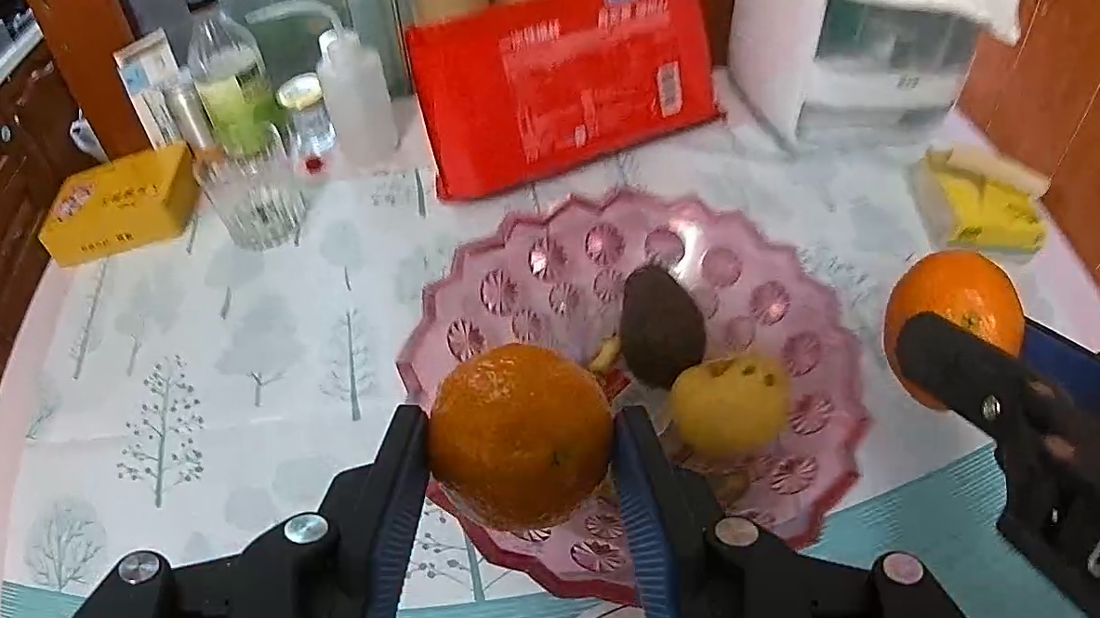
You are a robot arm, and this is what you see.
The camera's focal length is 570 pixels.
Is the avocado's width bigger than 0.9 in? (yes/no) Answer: yes
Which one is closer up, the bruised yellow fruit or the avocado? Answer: the bruised yellow fruit
